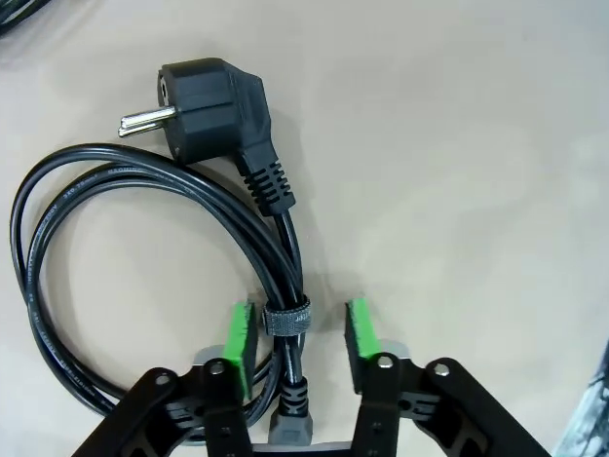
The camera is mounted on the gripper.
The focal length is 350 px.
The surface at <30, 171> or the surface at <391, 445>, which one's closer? the surface at <391, 445>
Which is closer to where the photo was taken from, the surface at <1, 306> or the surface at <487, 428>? the surface at <487, 428>
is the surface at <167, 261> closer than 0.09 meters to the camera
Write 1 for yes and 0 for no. 0
